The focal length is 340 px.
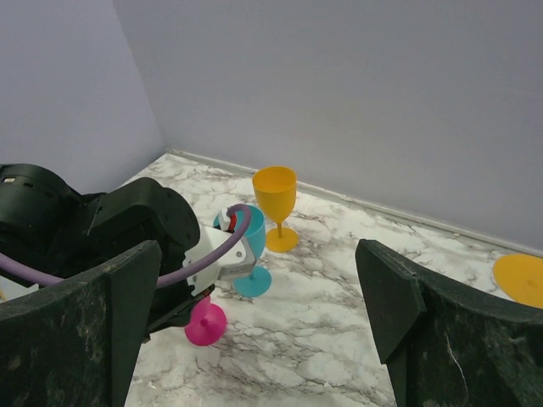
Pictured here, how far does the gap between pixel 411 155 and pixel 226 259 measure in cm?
50.0

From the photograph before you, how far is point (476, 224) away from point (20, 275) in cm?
75.9

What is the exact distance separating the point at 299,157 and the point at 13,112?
0.645m

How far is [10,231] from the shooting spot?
22.4 centimetres

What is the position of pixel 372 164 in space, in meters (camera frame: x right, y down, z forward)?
(0.219, -0.091, 0.738)

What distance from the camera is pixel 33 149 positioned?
0.767 m

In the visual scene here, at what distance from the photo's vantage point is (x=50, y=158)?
2.636 ft

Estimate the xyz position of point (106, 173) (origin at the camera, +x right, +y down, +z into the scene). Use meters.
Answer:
(-0.476, -0.091, 0.948)

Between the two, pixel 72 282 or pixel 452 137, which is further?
pixel 452 137

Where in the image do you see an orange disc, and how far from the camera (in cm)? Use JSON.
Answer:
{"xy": [519, 277], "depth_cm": 33.3}

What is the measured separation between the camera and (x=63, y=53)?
0.765 metres

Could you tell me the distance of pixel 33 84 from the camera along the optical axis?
0.731m

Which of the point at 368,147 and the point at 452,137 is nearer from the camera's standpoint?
the point at 452,137

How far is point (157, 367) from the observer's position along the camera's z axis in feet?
1.780

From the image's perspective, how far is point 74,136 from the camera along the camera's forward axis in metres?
0.840

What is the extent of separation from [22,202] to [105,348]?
0.191 metres

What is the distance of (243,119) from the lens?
857mm

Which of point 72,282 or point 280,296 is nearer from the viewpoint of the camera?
point 72,282
